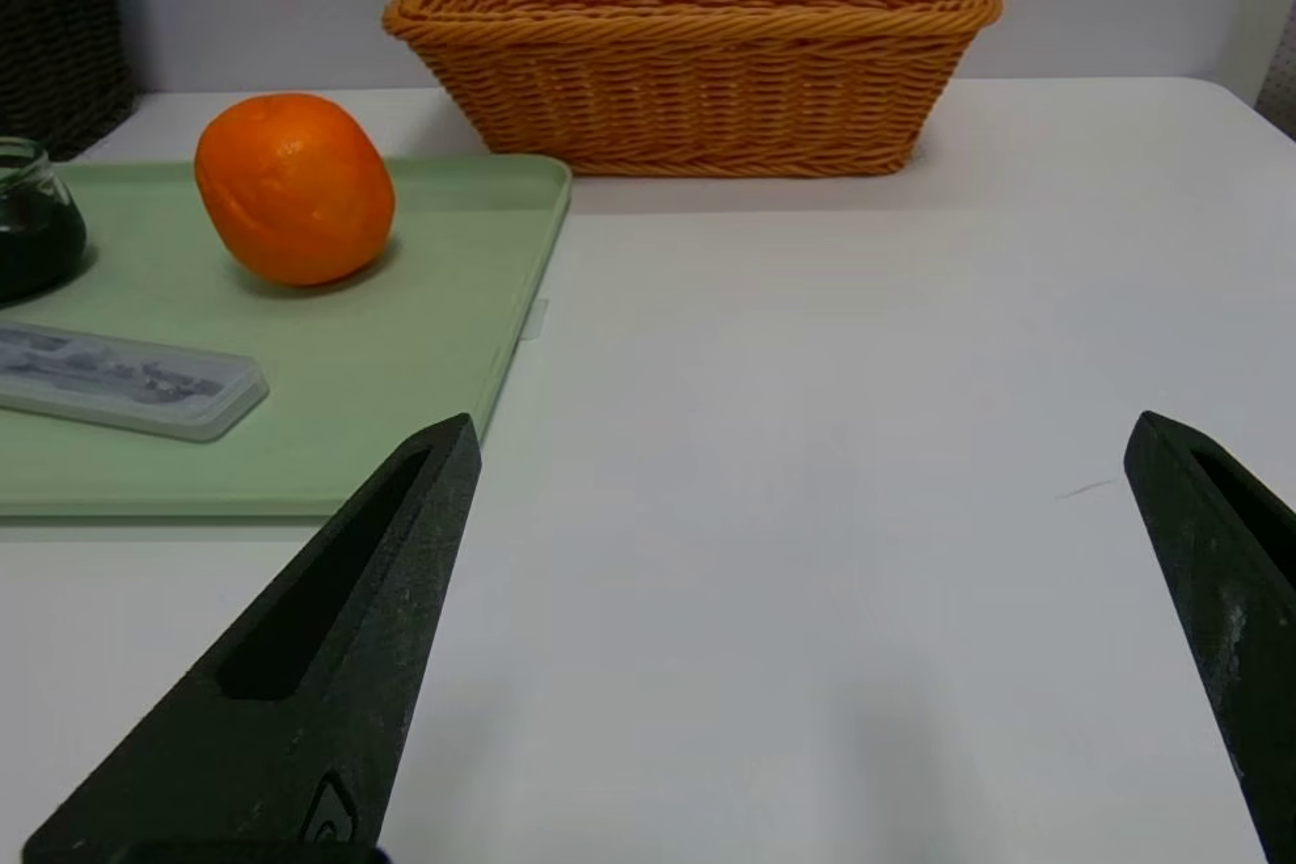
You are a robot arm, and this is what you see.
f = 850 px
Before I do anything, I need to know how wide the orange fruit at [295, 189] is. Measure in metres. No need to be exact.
The orange fruit at [295, 189]: about 0.07 meters.
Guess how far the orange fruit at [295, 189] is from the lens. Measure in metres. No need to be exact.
Estimated at 0.33 meters.
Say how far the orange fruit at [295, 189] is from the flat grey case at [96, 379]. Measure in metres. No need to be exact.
That's roughly 0.10 meters.
